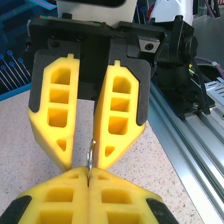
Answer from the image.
<question>Relative to my fingertips, how far to the side is the metal rail near 203,121? Tell me briefly.</question>
<answer>Close to 20.8 cm to the right.</answer>
<question>Along the approach vector, what's the offset from the TCP to the metal rail near 203,121? Tell me briefly.</question>
<answer>22.1 cm along the approach axis.</answer>
